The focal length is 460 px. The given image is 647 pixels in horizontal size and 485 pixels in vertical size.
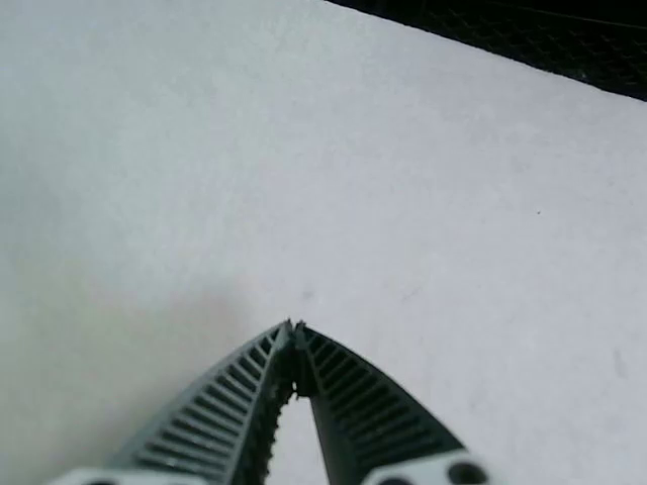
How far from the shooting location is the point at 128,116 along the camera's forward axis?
0.611ft

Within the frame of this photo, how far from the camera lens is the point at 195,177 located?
17.9 centimetres

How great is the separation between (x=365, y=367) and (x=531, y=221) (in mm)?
126

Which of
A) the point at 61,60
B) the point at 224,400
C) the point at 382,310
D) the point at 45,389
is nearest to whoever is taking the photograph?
the point at 224,400

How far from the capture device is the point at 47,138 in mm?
176

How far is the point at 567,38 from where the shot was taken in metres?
0.233

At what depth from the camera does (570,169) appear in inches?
8.36

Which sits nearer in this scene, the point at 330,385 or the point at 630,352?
the point at 330,385

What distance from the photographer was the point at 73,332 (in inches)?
5.81

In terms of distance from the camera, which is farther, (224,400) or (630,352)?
(630,352)

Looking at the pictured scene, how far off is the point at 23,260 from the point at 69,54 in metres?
0.096

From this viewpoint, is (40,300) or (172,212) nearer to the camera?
(40,300)

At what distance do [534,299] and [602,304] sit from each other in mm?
29

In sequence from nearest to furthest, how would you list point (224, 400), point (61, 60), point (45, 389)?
point (224, 400) → point (45, 389) → point (61, 60)

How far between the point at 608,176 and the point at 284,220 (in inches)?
6.07

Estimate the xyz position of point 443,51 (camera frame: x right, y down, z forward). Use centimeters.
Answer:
(6.0, -9.7, 23.3)

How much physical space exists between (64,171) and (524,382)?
185 mm

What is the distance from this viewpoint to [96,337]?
148 mm

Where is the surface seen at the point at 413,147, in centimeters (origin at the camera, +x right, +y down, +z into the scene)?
(4.0, -4.2, 20.3)

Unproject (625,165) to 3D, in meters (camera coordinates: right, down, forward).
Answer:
(0.144, -0.037, 0.219)

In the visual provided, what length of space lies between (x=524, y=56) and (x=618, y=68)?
0.163 ft

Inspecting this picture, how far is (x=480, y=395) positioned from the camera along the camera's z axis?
0.159 metres

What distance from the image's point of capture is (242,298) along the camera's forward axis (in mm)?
161
